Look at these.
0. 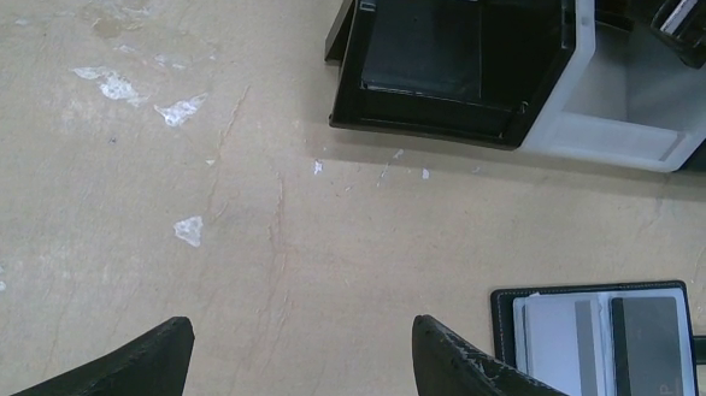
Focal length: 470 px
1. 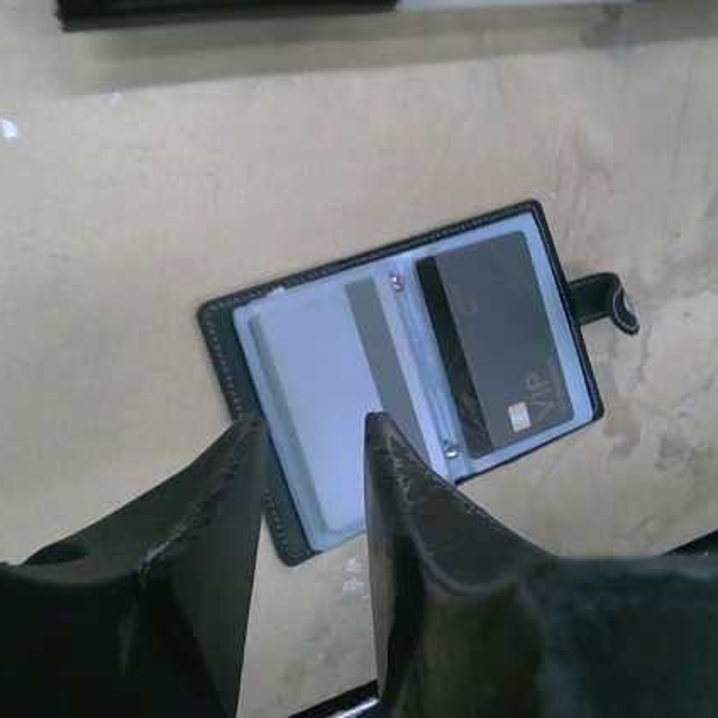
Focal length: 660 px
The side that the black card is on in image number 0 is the right.
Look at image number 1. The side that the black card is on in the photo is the right.
